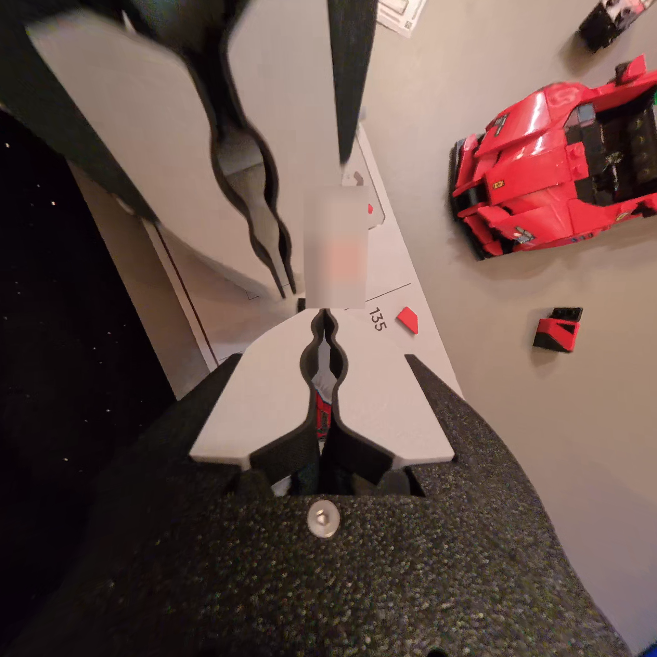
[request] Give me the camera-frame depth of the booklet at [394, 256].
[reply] 0.152 metres
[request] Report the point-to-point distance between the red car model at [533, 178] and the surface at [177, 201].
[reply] 0.149 metres
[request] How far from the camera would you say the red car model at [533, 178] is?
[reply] 0.126 metres
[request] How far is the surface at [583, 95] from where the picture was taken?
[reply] 0.125 metres
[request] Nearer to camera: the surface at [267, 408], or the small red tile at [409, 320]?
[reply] the surface at [267, 408]
